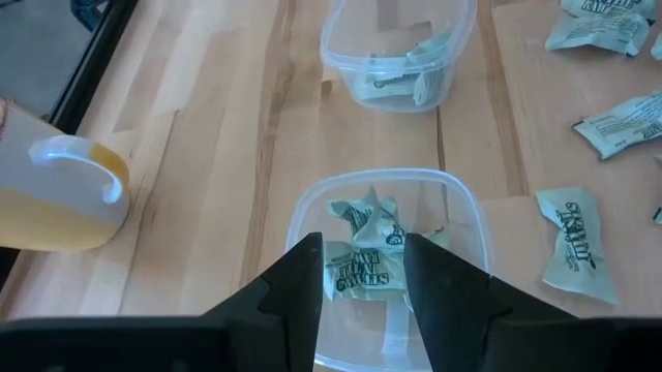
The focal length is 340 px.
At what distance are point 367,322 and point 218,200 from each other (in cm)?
13.9

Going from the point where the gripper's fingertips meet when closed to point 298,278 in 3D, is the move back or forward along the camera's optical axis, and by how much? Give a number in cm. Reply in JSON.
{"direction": "back", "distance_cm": 3.6}

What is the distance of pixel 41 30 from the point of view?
2.553m

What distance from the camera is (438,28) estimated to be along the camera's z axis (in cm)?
25.4

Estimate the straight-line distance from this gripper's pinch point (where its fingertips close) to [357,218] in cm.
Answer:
4.6

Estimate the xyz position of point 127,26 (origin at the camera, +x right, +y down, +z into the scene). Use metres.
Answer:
(-0.254, -0.201, 0.408)

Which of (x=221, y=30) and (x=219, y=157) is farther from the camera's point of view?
(x=221, y=30)

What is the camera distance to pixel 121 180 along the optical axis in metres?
0.223

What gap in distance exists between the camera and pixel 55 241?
228mm

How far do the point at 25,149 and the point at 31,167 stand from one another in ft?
0.036

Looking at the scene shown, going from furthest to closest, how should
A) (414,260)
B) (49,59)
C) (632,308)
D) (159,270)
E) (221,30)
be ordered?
(49,59) → (221,30) → (159,270) → (632,308) → (414,260)

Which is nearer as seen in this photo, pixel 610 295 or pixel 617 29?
pixel 610 295

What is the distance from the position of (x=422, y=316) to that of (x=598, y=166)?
154mm

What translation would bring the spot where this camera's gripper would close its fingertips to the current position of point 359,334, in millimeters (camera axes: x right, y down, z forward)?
(4, 58, 69)

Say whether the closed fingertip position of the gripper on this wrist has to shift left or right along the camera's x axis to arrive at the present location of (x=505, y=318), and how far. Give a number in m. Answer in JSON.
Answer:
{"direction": "right", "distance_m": 0.019}

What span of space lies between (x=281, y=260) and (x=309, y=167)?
0.154 meters

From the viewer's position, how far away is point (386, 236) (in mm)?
158

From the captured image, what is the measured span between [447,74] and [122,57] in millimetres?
368

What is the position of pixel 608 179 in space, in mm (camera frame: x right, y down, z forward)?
(144, -5, 174)

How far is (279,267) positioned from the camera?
0.263 feet

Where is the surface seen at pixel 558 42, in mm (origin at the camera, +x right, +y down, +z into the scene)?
(142, -93, 210)

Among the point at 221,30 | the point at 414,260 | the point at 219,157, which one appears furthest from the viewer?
the point at 221,30

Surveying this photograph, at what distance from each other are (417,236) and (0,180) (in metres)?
0.225

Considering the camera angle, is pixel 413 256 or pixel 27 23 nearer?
pixel 413 256

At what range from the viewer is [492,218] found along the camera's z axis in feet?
0.601

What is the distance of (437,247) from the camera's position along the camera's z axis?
0.094 metres

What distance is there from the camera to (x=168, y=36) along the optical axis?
1.213ft
